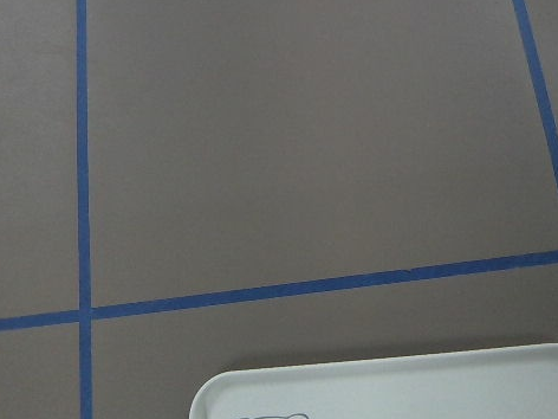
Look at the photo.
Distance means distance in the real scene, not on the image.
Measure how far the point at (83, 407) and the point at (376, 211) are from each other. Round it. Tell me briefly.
Looks like 28 centimeters.
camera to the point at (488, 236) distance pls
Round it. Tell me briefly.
I'd estimate 44 centimeters.
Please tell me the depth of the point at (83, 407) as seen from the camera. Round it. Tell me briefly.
Close to 45 centimeters.
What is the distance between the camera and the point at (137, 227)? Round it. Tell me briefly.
48 centimeters from the camera.
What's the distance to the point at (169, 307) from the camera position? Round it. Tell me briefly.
The camera is 46 centimeters from the point at (169, 307).
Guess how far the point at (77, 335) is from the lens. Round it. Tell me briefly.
Close to 46 centimeters.
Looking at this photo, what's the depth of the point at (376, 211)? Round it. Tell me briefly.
Around 45 centimeters.
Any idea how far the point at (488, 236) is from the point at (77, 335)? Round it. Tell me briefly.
approx 34 centimeters
